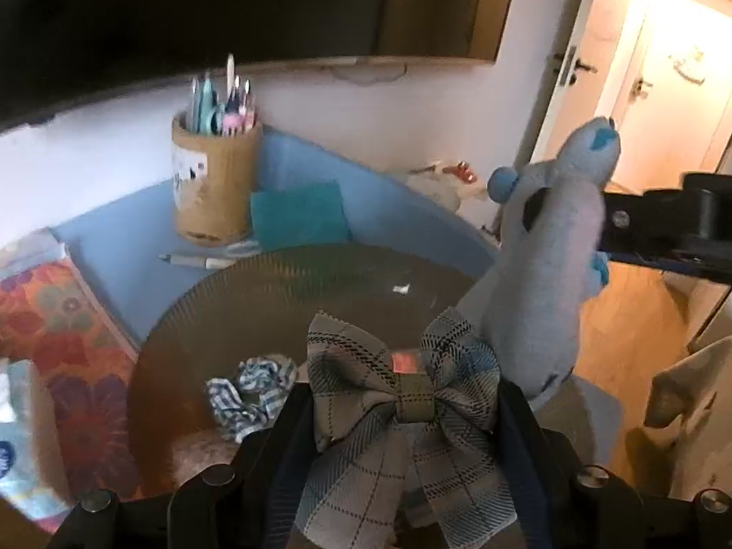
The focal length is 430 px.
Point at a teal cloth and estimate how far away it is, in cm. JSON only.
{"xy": [308, 215], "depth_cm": 44.2}
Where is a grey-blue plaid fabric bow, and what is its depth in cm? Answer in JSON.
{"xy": [378, 420], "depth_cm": 10.8}
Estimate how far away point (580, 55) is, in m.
1.36
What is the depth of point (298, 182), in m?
0.49
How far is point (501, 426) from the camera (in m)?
0.10
